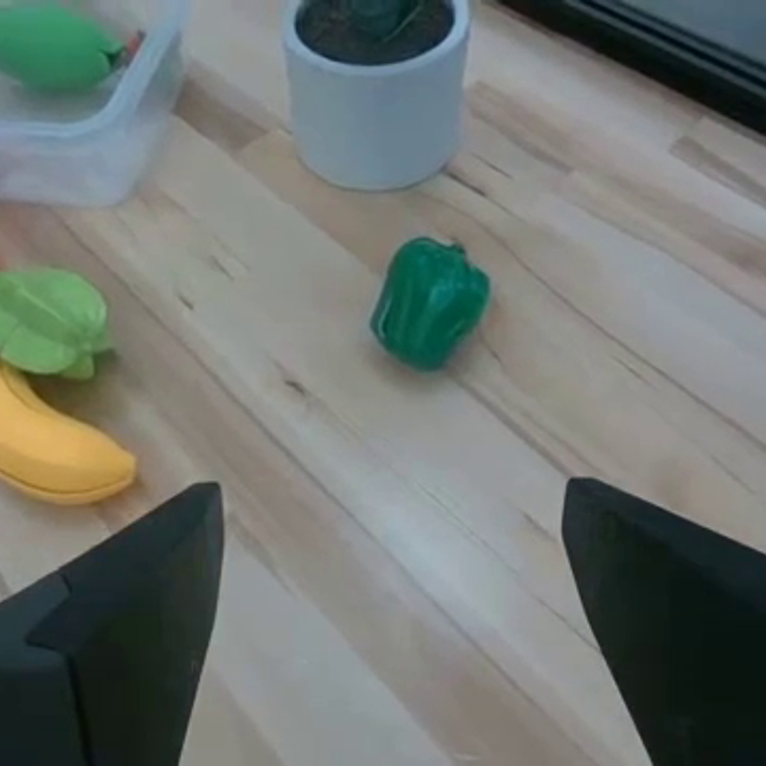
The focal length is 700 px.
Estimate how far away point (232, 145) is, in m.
0.411
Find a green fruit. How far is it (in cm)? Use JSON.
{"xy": [41, 43], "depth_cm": 41.0}
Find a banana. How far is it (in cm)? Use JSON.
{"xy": [45, 454], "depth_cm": 27.7}
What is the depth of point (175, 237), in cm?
37.5
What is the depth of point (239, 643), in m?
0.263
